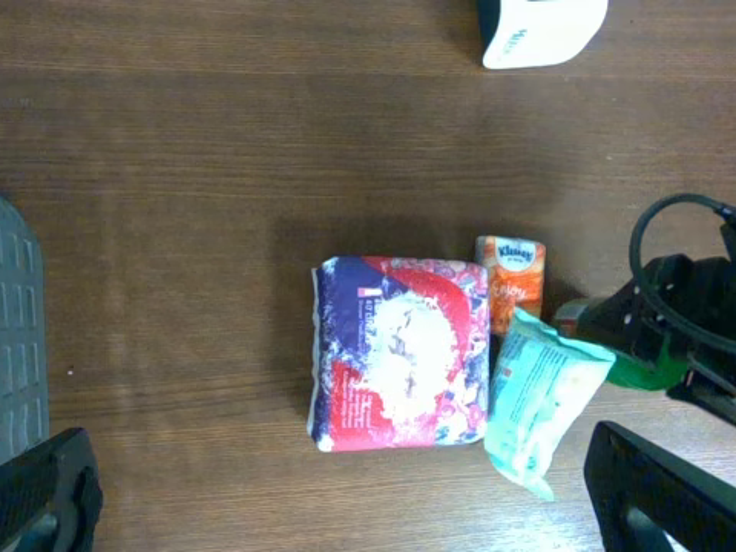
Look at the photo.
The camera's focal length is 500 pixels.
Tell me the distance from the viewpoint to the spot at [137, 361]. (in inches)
14.5 in
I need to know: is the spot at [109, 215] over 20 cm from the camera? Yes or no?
Yes
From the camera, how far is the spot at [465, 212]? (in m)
0.423 m
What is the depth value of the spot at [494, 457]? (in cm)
38.6 cm
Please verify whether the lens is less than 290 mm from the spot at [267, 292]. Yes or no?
No
